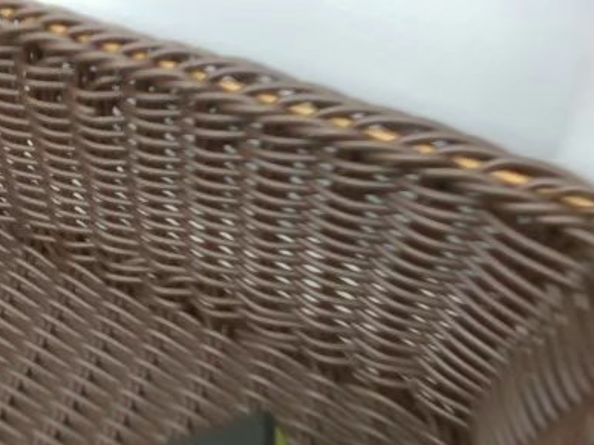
distant one of the point at [409, 152], the point at [377, 69] - the point at [377, 69]
foreground pick, the point at [331, 392] vs the point at [584, 435] - the point at [584, 435]
distance camera to the point at [238, 106] - 0.246 m
camera depth of the point at [444, 3] - 0.248 m
the point at [331, 392] to the point at [238, 106] dist - 0.124 m
depth at the point at [334, 406] - 0.323 m
